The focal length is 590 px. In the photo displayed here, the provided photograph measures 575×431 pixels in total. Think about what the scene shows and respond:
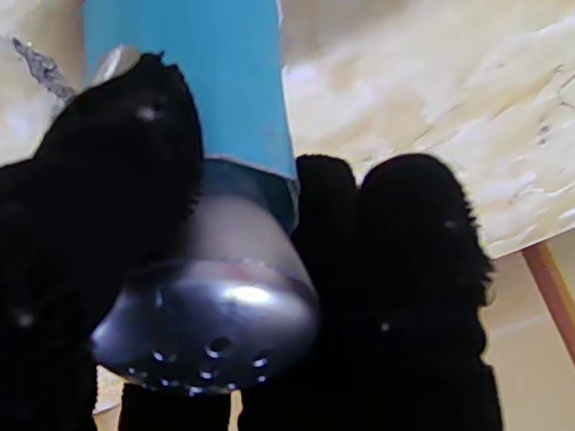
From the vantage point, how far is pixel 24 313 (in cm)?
6.0

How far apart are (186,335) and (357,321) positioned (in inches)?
1.24

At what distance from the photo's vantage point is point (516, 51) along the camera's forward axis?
196 millimetres

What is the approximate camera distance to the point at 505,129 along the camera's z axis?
22.8 centimetres

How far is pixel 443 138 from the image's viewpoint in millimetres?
223

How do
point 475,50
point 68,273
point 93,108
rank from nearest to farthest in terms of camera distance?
point 68,273, point 93,108, point 475,50

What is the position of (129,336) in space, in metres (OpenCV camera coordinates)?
(-0.028, 0.021, 0.099)

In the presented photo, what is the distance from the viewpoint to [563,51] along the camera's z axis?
0.664 ft

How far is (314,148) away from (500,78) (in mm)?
57

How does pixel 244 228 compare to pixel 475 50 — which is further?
pixel 475 50

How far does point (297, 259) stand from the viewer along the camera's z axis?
10.9 centimetres

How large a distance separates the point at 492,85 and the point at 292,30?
0.243ft

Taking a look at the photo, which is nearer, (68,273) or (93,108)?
(68,273)

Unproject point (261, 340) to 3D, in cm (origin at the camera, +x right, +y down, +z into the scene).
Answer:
(-0.5, 2.2, 10.4)

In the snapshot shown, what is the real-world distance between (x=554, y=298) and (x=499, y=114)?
139 millimetres

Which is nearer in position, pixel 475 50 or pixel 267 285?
pixel 267 285

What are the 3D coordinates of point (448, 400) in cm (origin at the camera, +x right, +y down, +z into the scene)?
(2.7, 3.2, 10.7)

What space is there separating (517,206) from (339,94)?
0.411 feet

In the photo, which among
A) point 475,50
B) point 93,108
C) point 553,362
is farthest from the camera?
point 553,362

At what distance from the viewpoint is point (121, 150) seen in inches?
3.32

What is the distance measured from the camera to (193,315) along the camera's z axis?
0.10m

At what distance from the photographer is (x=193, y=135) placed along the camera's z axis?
0.325 feet

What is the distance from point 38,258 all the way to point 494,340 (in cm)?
29.6
